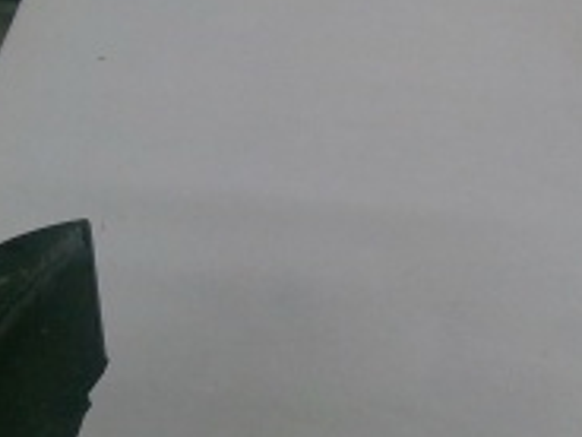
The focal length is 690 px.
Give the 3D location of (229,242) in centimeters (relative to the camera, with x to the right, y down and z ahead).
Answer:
(-1.6, 0.6, 18.5)

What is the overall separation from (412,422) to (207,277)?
6.3 centimetres

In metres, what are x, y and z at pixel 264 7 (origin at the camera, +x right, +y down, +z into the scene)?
(-0.009, -0.077, 0.255)

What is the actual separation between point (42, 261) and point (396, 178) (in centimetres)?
14.1

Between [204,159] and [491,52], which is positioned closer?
[204,159]

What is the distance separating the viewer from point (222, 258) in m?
0.182

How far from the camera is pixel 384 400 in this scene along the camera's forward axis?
0.524ft

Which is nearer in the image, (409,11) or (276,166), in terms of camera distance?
(276,166)

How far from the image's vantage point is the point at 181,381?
0.158m

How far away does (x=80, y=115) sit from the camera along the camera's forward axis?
211 millimetres

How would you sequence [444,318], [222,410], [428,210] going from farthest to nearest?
1. [428,210]
2. [444,318]
3. [222,410]

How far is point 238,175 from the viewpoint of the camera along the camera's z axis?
0.661 feet

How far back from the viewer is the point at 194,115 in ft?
0.707

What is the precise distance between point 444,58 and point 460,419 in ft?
0.455

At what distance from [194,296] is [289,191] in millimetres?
44

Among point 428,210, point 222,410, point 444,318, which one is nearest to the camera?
point 222,410

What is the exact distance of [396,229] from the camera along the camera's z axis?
194mm

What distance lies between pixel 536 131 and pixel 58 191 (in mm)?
151

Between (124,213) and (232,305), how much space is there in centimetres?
4.1

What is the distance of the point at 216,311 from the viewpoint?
17.1 centimetres

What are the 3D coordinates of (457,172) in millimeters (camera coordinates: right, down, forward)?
(52, -14, 211)

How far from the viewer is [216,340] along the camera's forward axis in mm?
166
